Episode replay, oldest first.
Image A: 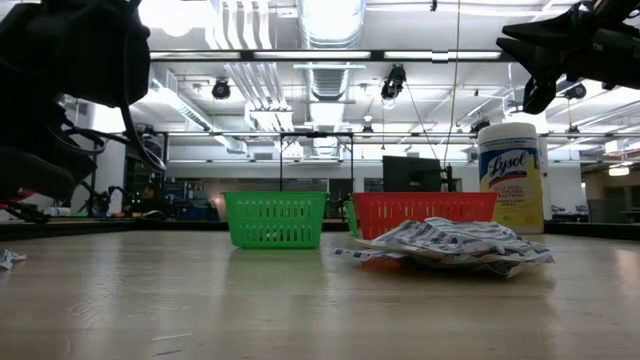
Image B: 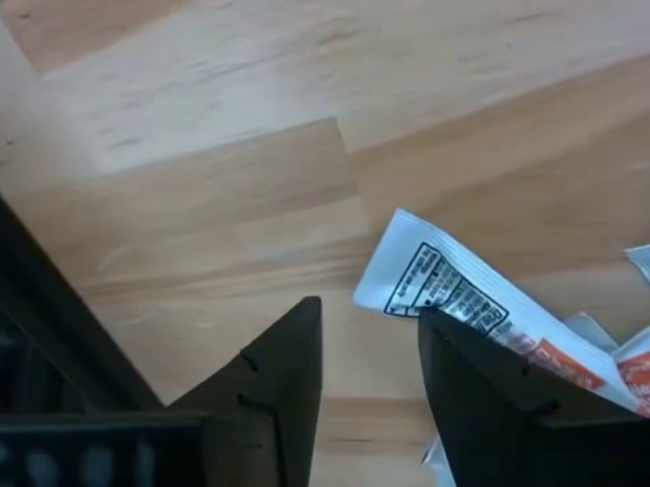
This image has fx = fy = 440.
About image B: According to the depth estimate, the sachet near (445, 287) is 0.10 metres from the camera.
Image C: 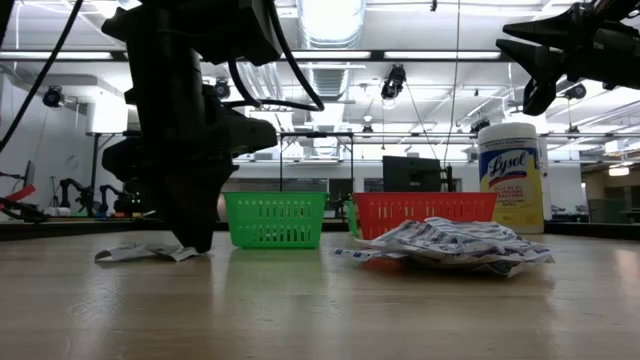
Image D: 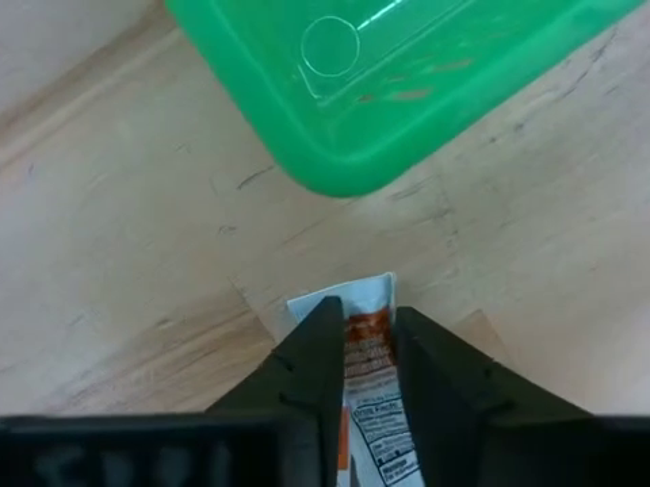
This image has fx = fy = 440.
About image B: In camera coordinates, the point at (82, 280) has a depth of 0.16 metres.
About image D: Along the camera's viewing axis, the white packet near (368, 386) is 0.11 metres out.
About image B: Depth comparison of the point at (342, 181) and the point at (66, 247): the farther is the point at (66, 247).
